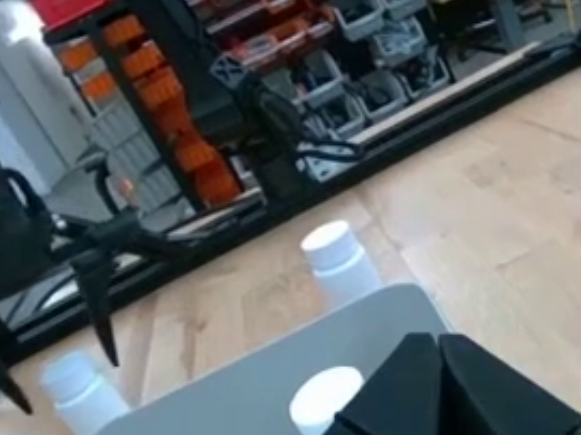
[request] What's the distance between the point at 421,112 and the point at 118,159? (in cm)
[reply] 257.0
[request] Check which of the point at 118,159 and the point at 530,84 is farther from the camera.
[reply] point at 118,159
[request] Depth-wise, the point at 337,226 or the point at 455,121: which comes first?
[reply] point at 337,226
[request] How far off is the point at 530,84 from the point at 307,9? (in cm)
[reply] 186.9
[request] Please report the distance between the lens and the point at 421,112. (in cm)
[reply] 82.0
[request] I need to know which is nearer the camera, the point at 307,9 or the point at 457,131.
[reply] point at 457,131
